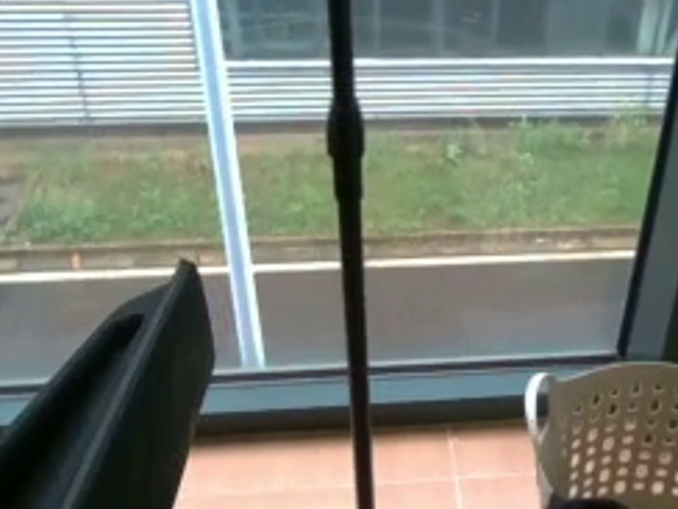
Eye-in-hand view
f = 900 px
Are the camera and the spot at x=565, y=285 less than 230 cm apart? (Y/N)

Y

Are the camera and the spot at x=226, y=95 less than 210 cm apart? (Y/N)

Y

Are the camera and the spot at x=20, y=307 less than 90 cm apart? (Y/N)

N

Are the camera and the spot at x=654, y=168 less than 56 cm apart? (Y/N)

N

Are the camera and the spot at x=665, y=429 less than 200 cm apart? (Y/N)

Y

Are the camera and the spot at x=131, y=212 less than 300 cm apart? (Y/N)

Y

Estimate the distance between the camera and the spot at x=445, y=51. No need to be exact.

128 cm

